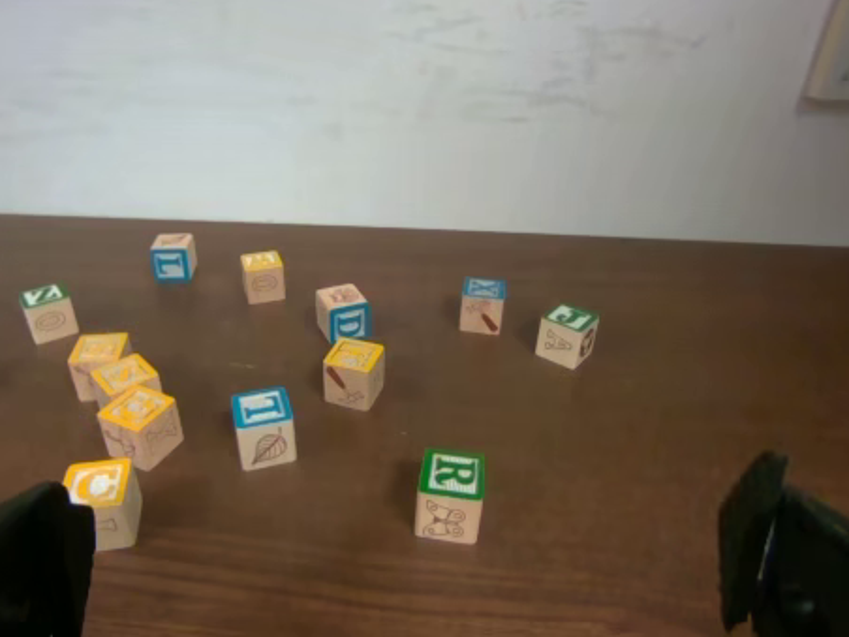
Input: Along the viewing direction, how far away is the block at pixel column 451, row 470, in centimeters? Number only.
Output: 29.4
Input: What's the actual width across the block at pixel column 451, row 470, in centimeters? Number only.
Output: 2.9
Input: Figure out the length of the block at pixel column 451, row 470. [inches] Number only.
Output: 1.6
